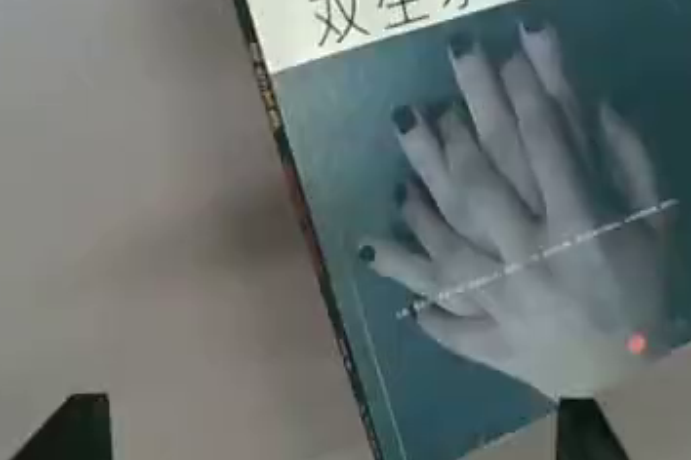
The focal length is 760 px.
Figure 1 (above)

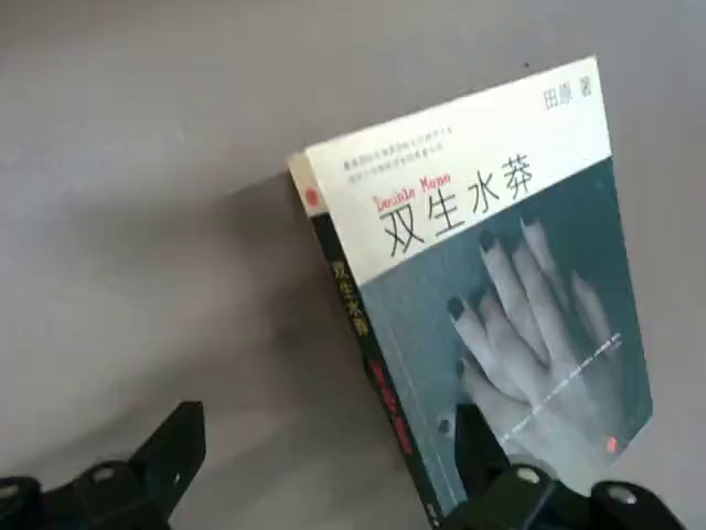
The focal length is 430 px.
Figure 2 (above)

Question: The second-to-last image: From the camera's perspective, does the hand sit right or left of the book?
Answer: Left

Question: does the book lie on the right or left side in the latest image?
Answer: Right

